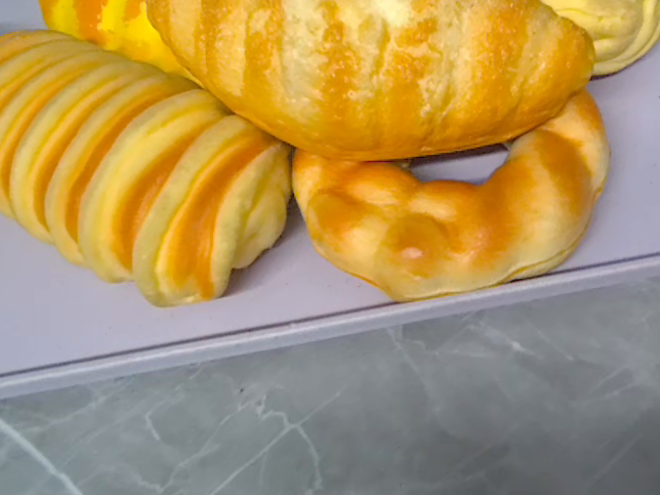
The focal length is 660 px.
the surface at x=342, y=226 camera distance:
8 inches
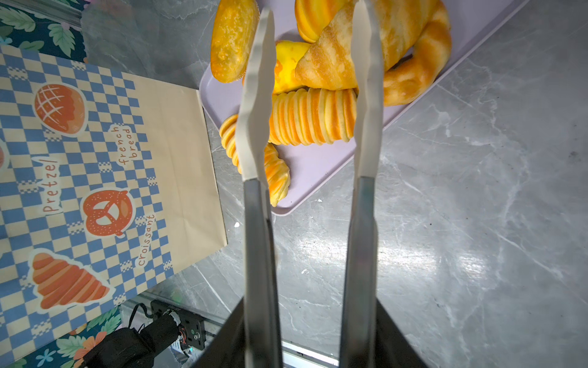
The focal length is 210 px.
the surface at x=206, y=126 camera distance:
15 inches
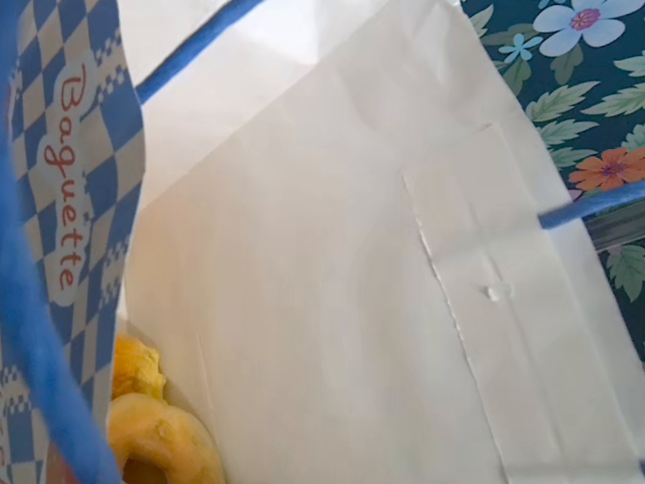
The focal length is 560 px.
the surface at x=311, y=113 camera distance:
10 inches
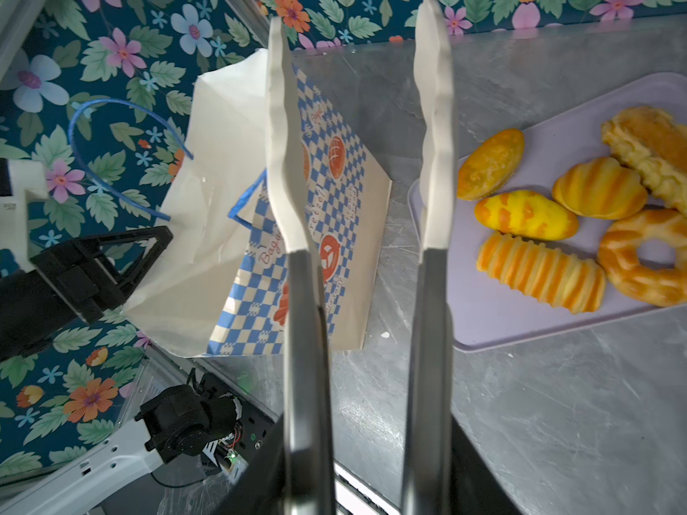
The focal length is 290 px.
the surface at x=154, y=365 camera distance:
28 inches
